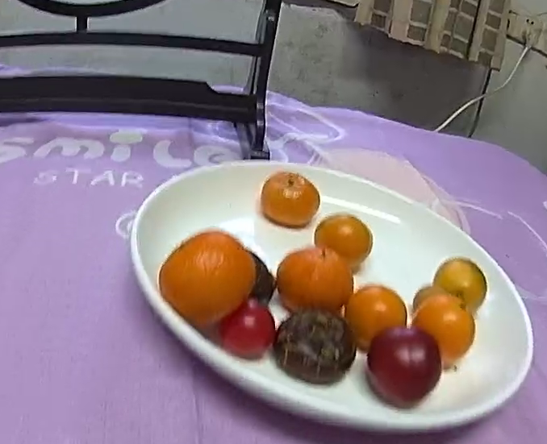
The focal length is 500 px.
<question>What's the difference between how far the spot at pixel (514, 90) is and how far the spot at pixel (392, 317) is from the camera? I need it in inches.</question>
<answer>How much farther the spot at pixel (514, 90) is than the spot at pixel (392, 317) from the camera: 35.6 in.</answer>
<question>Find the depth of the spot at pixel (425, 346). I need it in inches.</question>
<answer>Relative to the camera, the spot at pixel (425, 346) sits at a depth of 8.9 in.</answer>
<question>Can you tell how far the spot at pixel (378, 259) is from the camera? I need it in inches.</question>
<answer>Relative to the camera, the spot at pixel (378, 259) sits at a depth of 14.0 in.</answer>
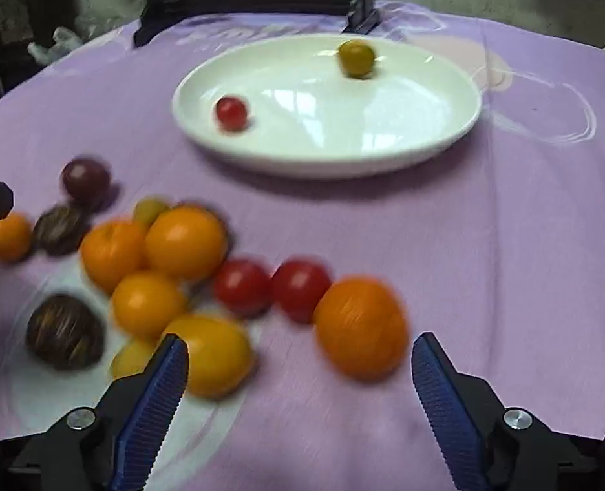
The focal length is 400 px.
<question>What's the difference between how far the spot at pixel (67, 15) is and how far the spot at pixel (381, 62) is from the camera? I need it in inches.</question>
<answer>How much farther the spot at pixel (67, 15) is than the spot at pixel (381, 62) from the camera: 34.6 in.</answer>
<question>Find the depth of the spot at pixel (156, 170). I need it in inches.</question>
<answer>Relative to the camera, the spot at pixel (156, 170) sits at a depth of 11.3 in.</answer>
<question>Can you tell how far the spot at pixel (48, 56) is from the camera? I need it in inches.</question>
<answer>Relative to the camera, the spot at pixel (48, 56) sits at a depth of 41.0 in.</answer>
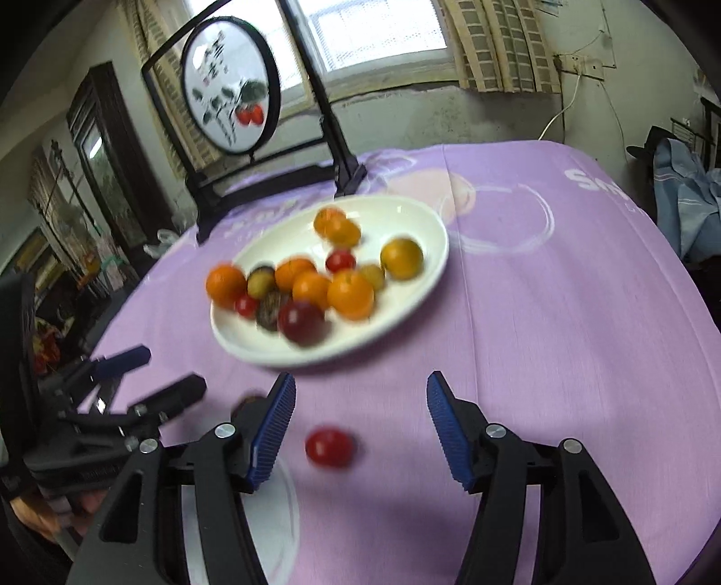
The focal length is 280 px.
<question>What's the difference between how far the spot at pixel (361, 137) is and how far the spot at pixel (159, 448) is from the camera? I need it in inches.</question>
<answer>How much farther the spot at pixel (361, 137) is than the spot at pixel (159, 448) from the camera: 34.2 in.</answer>
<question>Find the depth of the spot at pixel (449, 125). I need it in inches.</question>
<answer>Relative to the camera, the spot at pixel (449, 125) sits at a depth of 32.1 in.</answer>
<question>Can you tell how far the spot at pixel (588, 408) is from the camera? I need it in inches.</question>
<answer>Relative to the camera, the spot at pixel (588, 408) sits at a depth of 4.9 in.</answer>
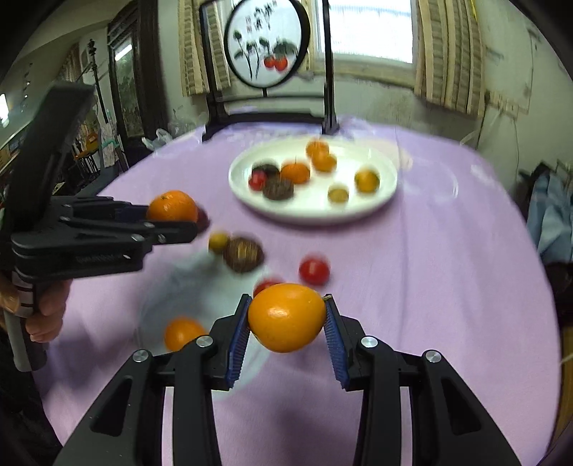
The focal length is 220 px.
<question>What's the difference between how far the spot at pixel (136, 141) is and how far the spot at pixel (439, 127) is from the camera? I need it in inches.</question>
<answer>How much farther the spot at pixel (136, 141) is than the spot at pixel (439, 127) from the camera: 22.3 in.</answer>
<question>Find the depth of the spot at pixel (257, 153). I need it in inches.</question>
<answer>Relative to the camera, the spot at pixel (257, 153) sits at a depth of 14.8 in.</answer>
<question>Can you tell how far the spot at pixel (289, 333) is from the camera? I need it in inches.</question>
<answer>Relative to the camera, the spot at pixel (289, 333) sits at a depth of 3.6 in.</answer>
